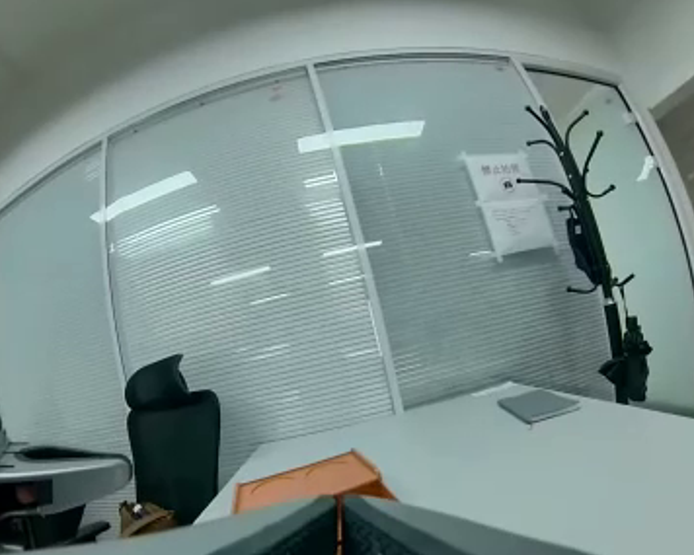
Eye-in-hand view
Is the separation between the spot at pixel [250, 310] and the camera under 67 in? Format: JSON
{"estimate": true}
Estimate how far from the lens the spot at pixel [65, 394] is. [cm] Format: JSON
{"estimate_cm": 99.1}
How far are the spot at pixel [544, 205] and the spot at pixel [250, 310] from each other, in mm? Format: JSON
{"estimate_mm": 1365}
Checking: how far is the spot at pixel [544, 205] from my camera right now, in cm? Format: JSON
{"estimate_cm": 123.9}
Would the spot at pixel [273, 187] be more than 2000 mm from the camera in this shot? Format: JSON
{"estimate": false}
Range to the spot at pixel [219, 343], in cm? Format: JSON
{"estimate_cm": 107.0}
